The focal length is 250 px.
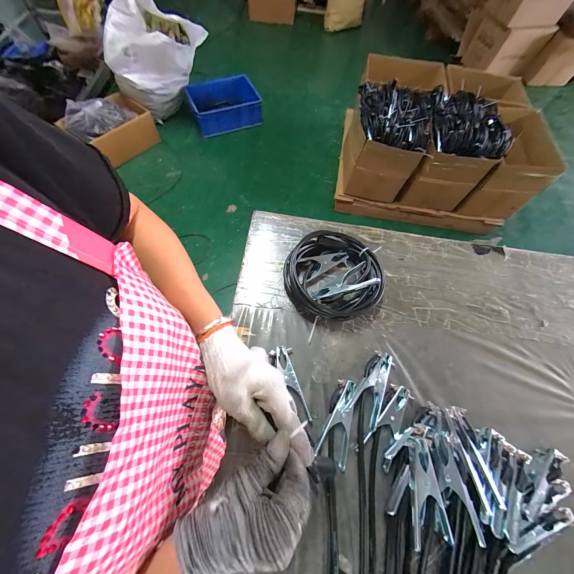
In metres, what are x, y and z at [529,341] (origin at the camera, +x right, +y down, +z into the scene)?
(0.504, 0.114, 0.525)

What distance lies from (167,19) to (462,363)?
235.0 centimetres

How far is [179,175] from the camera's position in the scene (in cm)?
167.0

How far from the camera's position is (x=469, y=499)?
0.359 meters

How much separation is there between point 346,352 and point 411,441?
0.171 m

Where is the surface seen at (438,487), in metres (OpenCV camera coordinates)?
(0.220, 0.292, 0.367)

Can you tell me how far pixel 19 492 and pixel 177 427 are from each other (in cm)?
12.0

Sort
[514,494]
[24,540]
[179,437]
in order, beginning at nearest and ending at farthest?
[24,540] < [179,437] < [514,494]

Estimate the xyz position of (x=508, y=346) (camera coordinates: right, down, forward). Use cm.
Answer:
(45.4, 12.2, 51.8)

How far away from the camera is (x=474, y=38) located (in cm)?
172.9

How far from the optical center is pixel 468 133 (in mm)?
1063

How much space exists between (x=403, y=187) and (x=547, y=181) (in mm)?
579

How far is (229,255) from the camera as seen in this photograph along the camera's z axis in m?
1.419

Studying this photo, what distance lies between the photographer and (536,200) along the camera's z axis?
1.495 m

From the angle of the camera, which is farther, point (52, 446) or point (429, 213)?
point (429, 213)

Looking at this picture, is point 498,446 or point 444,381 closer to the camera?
point 498,446

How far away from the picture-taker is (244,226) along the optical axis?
151.9 centimetres

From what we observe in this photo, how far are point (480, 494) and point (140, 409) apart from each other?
0.472 metres

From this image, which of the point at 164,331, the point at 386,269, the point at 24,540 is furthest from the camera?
the point at 386,269

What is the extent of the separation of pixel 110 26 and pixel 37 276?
237.3 cm

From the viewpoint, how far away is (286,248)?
1.916 ft

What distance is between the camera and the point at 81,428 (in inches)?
6.19

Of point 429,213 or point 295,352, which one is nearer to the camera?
point 295,352
